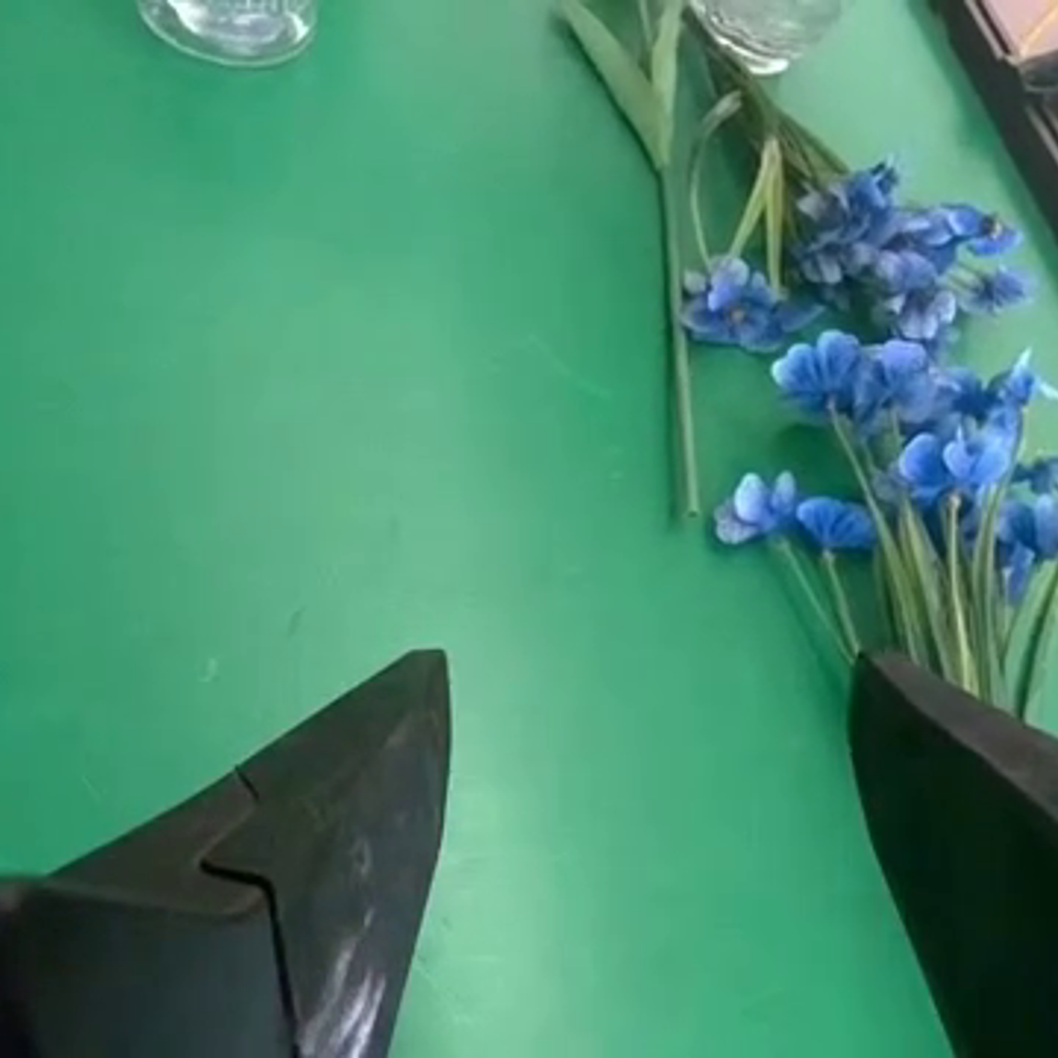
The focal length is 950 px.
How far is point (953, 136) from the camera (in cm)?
47.8
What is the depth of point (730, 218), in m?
0.388
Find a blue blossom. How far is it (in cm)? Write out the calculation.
Location: (759, 509)
Opposite edges: (718, 508), (794, 508)
Size in pixels = 794 − 718 = 76 px
Actual size ≈ 2.6 cm
Depth = focal length × actual size ÷ size in pixels = 950 × 2.6 ÷ 76 = 32.5 cm
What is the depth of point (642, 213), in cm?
38.1
